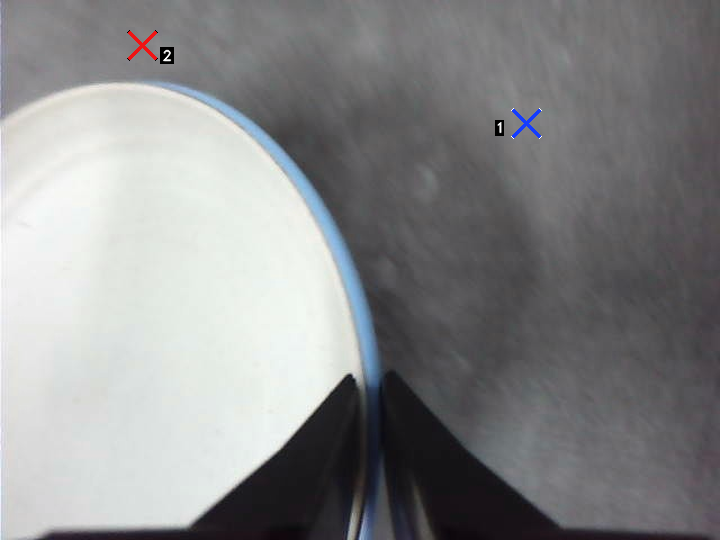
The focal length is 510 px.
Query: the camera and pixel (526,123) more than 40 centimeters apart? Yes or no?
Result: no
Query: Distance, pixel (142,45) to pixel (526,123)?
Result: about 25.2 centimeters
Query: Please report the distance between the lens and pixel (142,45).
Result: about 32.5 centimeters
